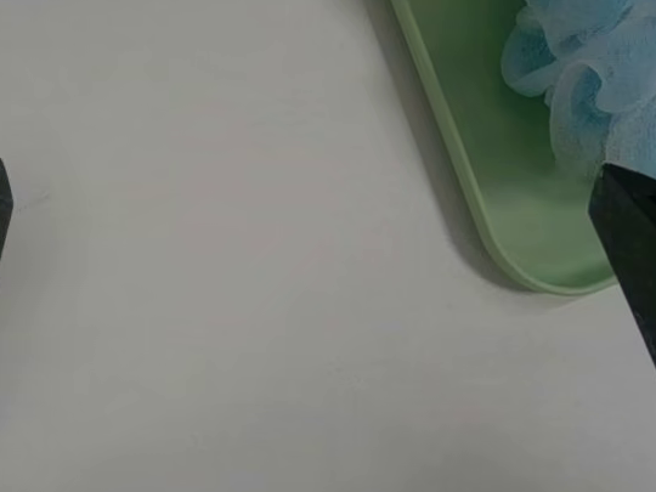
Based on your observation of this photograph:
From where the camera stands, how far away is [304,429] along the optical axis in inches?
10.67

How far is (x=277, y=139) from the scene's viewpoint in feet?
0.93

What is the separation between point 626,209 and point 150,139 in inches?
7.33

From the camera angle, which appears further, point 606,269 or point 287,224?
point 606,269

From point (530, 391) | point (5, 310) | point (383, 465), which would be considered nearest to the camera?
point (5, 310)

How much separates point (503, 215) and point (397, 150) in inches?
1.86

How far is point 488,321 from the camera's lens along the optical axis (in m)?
0.30

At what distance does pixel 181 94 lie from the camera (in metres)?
0.28

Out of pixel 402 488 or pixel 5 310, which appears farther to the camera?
pixel 402 488

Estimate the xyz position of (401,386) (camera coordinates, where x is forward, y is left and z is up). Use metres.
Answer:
(0.285, -0.025, -0.050)

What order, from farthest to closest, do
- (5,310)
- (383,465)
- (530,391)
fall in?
(530,391), (383,465), (5,310)

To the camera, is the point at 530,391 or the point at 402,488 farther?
the point at 530,391

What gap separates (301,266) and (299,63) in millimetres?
76

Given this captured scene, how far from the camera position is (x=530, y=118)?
0.32 m

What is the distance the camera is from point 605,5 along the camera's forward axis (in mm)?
244

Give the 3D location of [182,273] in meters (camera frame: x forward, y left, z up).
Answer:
(0.266, 0.050, -0.009)

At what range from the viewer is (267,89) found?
0.29m

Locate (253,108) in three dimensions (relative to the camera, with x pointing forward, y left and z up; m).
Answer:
(0.283, 0.028, 0.050)

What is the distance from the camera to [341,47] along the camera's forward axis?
0.30 meters

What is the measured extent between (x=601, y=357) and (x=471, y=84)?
0.379ft

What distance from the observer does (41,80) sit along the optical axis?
0.854ft

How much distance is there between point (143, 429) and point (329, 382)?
66mm

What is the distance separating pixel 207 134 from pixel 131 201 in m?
0.04
